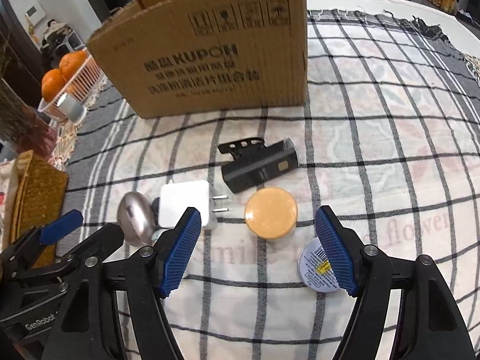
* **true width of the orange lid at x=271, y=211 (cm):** 3.9
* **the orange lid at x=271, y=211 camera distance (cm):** 14.7
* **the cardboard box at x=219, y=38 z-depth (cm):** 15.2
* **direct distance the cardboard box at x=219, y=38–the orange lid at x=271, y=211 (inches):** 5.8
